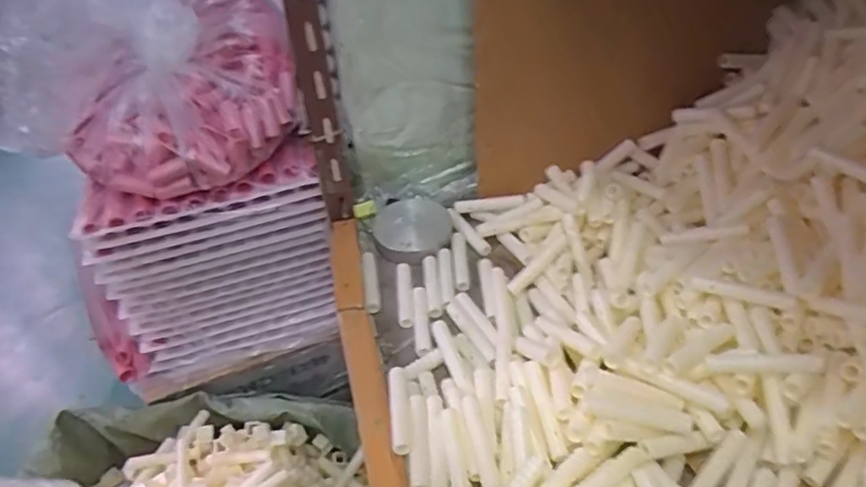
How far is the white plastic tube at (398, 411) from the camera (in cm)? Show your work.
Edge pixels: (397, 367), (401, 455)
True span ≈ 7.1 cm
Span in the image = sqrt((401 - 397)^2 + (455 - 367)^2) = 88 px
Focal length ≈ 610 px
Distance from the camera = focal length * true span / span in the image = 610 * 7.1 / 88 = 49.2 cm
